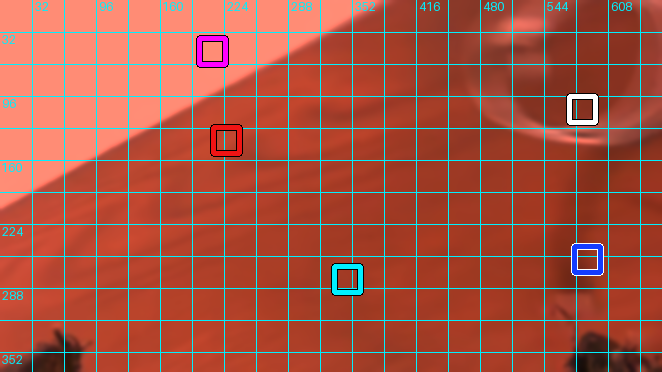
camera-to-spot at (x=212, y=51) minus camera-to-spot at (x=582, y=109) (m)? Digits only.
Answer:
0.074
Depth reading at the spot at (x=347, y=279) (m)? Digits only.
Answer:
0.379
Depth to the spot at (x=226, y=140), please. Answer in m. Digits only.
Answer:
0.456
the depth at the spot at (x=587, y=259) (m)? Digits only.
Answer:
0.331
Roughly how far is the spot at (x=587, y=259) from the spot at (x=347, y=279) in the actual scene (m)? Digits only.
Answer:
0.163
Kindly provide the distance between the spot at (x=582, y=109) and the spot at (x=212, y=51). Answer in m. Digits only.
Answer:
0.297
